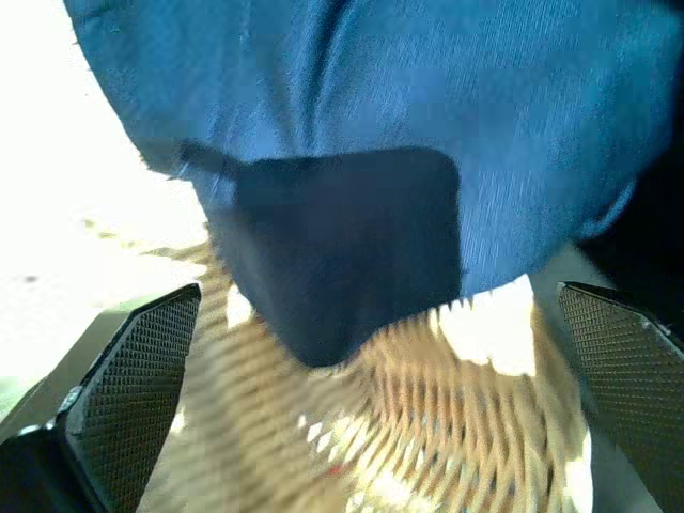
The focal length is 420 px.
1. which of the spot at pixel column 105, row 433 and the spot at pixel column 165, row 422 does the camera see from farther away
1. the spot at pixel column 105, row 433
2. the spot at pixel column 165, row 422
2.
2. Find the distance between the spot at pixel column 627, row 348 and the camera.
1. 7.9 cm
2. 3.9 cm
1.
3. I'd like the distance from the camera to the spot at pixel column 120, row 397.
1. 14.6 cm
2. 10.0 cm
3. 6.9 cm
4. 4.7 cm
3.
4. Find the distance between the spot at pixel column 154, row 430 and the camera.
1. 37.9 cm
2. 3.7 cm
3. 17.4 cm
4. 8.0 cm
4.
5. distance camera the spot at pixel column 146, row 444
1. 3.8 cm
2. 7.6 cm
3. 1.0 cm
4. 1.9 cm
2.
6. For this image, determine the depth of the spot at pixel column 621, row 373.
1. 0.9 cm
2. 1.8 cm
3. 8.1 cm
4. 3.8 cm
3.
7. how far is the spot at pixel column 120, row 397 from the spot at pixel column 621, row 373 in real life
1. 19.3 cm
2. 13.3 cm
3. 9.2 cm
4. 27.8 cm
3.
